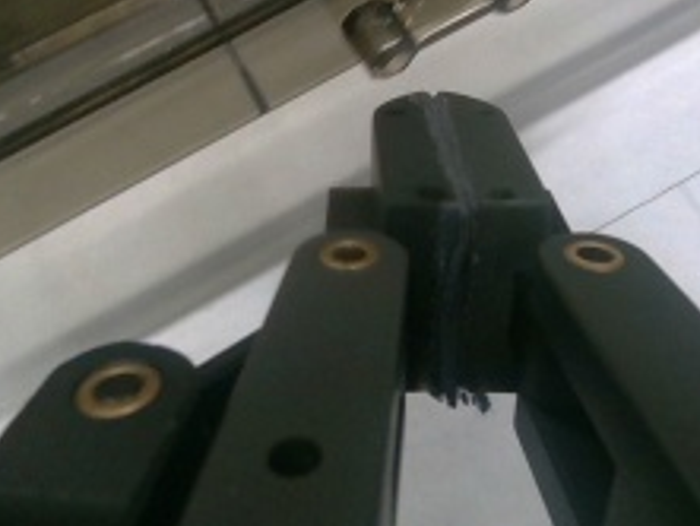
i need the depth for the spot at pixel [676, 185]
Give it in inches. About 5.9 in from the camera.
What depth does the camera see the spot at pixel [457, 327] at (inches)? That's 3.6 in.
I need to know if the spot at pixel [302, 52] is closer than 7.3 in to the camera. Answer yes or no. yes
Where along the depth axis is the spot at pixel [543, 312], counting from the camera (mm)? It's roughly 79 mm from the lens.
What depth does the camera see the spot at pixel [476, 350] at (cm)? 9.1 cm.
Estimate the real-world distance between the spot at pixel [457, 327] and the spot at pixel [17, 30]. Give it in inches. I'd say 5.5 in.
